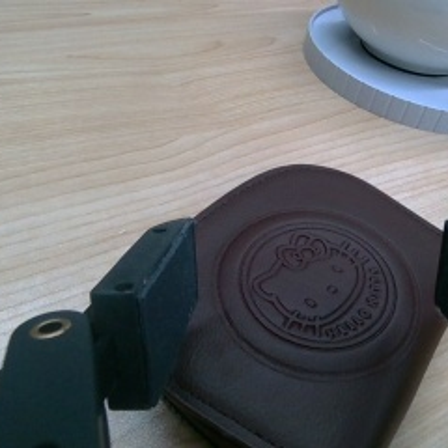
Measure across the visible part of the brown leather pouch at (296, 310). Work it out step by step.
Real size ≈ 7.4 cm
Edges: (200, 294), (439, 335)
Size in pixels = √((439 − 200)² + (335 − 294)²) = 242 px
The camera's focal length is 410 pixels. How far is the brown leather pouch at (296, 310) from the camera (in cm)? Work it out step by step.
Depth = focal length × real size / size in pixels = 410 × 7.4 / 242 = 12.5 cm
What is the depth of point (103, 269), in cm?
15.1
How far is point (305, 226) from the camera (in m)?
0.141
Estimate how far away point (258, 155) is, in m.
0.208
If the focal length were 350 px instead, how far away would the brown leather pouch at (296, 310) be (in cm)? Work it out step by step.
Depth = focal length × real size / size in pixels = 350 × 7.4 / 242 = 10.7 cm
